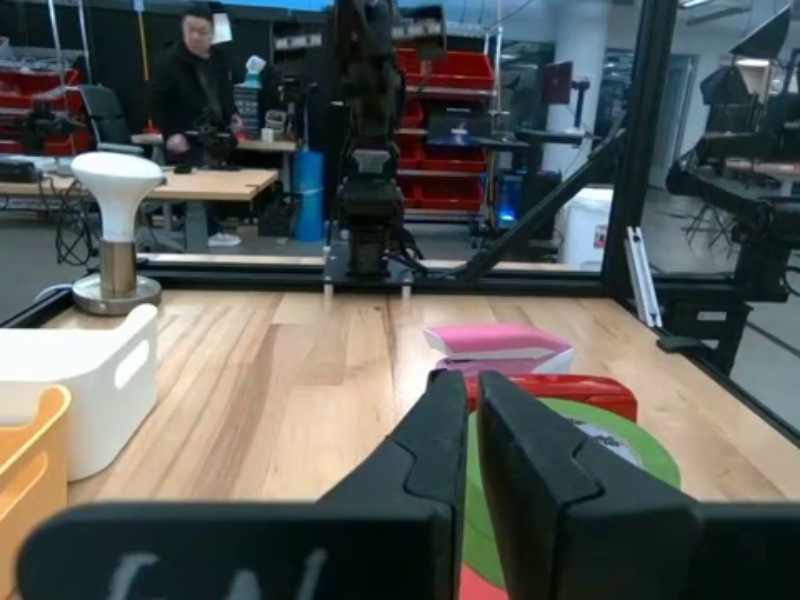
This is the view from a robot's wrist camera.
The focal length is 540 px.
**Question:** How much more forward travel do the fingers need to be level with the green tape roll at (625, 439)?
**Answer:** About 168 mm, forward only.

**Question:** Wrist camera view: which way, up or down, to aim the gripper at the green tape roll at (625, 439)?
**Answer:** Go down.

**Question:** Report the distance the pink stapler at (507, 349) lies ahead of the fingertips along the gripper's heading.
**Answer:** Roughly 345 mm ahead of the tips.

